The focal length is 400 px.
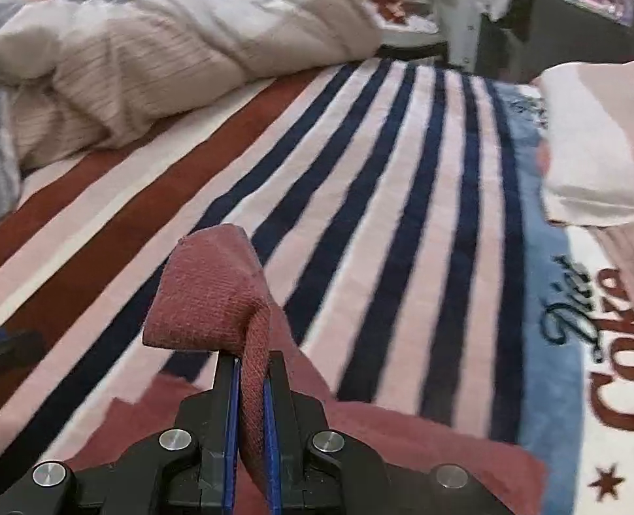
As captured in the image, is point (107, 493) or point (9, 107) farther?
point (9, 107)

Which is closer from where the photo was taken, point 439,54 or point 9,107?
point 9,107

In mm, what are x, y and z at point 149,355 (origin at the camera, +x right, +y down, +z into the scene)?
(-139, 84, 311)

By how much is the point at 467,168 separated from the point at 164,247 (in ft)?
1.444

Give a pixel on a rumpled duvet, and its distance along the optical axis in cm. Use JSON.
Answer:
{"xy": [148, 56], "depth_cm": 51.5}

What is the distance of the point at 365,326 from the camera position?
35.3cm

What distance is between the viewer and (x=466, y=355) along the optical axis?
33.4 centimetres

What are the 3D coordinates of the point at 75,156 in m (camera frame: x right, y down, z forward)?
(-0.370, -0.162, 0.533)

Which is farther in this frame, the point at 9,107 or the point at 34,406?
the point at 9,107

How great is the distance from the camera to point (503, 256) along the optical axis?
429 mm

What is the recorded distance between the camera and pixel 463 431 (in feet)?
0.918

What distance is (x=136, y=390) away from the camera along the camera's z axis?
0.285m

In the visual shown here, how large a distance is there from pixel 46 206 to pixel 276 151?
33.7cm

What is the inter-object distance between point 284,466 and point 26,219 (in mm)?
517

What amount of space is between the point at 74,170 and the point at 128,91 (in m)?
0.144

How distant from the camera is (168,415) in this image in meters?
0.261

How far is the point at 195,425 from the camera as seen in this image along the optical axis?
8.3 cm

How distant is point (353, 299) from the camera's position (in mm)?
377
